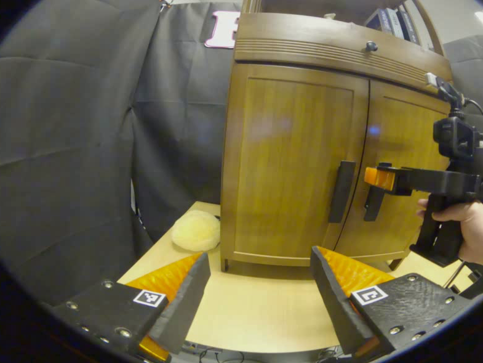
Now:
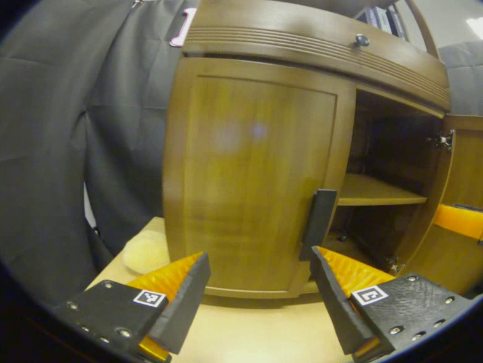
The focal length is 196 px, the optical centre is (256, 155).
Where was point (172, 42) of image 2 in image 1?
[207, 44]
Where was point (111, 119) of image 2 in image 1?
[157, 110]
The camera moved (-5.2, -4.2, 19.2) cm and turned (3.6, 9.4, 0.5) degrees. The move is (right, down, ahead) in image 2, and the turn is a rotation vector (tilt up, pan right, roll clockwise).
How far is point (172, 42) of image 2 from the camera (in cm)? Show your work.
In image 1: (207, 44)
Lens distortion: too large to triangulate
Depth ≈ 76.0 cm
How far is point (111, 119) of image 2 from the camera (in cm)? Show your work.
In image 1: (157, 110)
Lens distortion: too large to triangulate
Depth ≈ 71.5 cm
